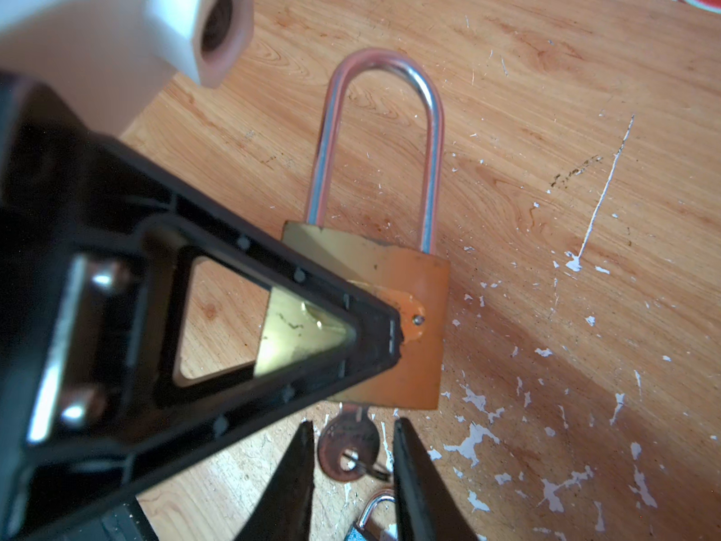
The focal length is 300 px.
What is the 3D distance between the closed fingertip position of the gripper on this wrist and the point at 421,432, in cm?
14.5

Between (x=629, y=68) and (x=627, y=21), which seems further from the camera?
(x=627, y=21)

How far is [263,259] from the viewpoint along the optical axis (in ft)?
0.24

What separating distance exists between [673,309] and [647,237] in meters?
0.06

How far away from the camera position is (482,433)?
0.710 ft

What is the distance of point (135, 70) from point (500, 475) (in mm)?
269

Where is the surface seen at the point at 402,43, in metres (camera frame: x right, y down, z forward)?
(0.052, -0.268, 0.376)

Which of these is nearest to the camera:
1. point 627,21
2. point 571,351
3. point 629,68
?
point 571,351

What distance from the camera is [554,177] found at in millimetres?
285

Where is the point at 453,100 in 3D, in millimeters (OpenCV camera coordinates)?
(102, -177, 333)

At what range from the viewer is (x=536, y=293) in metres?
0.25

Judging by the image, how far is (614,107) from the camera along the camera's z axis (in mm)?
308

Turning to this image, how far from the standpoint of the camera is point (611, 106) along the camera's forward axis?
12.17 inches

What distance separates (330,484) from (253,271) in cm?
19.7

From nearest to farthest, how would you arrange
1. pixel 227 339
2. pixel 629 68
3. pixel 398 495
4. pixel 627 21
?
pixel 398 495, pixel 227 339, pixel 629 68, pixel 627 21

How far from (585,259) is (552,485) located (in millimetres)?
160

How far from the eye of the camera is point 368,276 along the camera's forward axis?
90mm

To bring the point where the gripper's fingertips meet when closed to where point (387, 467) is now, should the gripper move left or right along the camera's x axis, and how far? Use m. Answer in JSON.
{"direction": "right", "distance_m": 0.021}

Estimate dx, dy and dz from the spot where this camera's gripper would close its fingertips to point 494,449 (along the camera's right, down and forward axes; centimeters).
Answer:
(9.4, 6.6, 11.6)

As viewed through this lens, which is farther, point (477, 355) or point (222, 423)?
point (477, 355)

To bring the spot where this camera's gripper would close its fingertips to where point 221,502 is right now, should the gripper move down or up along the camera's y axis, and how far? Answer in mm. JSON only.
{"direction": "down", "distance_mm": 104}

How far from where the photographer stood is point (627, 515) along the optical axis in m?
0.19

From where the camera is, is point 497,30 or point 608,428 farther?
point 497,30

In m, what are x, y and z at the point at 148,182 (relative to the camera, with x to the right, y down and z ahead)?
(-0.043, -0.017, 0.060)

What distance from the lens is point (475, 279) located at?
0.26 m

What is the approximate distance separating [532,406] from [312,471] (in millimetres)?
195

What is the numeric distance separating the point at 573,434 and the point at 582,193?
19.0 cm
